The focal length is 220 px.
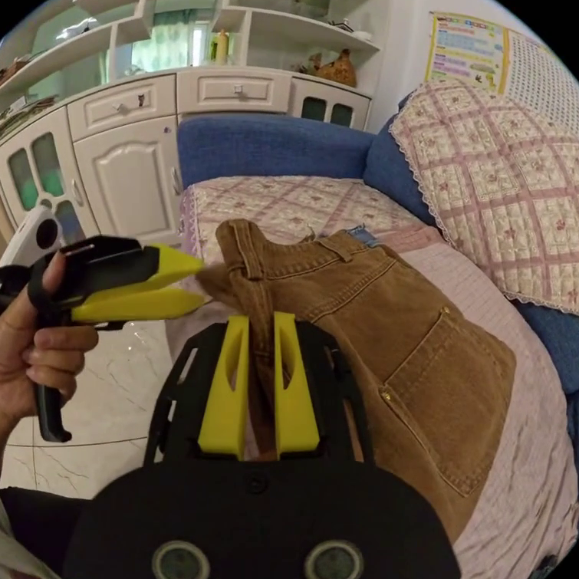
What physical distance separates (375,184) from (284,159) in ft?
1.901

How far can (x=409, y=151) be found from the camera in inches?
37.77

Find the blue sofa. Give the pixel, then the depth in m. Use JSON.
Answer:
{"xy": [270, 149], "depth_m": 1.059}

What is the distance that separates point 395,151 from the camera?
1037 mm

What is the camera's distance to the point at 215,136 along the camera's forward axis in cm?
91.8

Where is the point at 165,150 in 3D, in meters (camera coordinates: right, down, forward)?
(-0.884, -1.068, 1.287)

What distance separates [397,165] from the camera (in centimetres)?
104.6

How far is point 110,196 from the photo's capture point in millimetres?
1318

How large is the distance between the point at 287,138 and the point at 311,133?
0.151 metres

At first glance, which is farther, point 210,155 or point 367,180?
point 367,180

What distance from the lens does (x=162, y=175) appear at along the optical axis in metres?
1.400

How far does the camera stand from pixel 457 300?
0.581m

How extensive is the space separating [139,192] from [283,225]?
147.5cm

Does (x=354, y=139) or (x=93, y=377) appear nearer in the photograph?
(x=93, y=377)

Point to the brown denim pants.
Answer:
(393, 344)

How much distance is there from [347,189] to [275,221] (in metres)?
0.655

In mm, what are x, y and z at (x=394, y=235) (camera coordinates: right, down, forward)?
(413, -219, 799)

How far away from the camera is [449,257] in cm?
75.6
